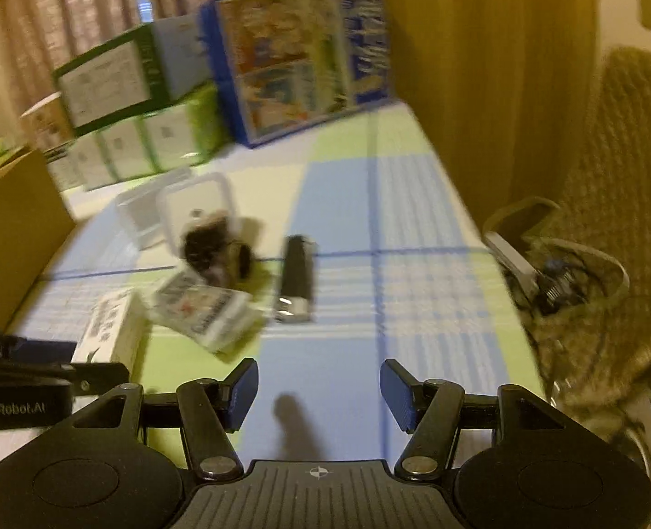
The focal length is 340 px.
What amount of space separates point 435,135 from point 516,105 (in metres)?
0.201

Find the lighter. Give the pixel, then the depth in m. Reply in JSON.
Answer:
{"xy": [295, 280], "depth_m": 0.244}

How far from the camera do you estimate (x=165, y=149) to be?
1.439 feet

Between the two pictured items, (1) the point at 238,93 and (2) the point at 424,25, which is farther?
(2) the point at 424,25

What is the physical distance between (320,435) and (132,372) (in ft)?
0.451

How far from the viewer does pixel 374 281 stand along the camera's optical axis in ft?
0.801

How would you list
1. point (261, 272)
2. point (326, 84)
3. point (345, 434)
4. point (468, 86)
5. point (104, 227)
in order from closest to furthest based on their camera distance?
point (345, 434) → point (261, 272) → point (104, 227) → point (326, 84) → point (468, 86)

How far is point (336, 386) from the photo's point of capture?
0.184 m

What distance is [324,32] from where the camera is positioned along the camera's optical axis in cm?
42.2

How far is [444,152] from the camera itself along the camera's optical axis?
0.667m

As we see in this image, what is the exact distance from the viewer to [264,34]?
0.381m

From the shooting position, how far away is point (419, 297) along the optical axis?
22.6 centimetres

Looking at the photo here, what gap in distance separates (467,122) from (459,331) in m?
0.576

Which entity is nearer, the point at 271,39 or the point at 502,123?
the point at 271,39

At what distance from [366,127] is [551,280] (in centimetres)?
48.0

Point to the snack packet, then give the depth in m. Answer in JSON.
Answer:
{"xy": [206, 309], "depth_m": 0.211}

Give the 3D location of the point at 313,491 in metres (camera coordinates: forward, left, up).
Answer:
(0.049, 0.002, -0.038)

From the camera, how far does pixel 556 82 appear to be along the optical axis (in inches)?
21.23

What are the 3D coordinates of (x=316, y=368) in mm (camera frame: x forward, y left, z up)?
(195, 5, -61)
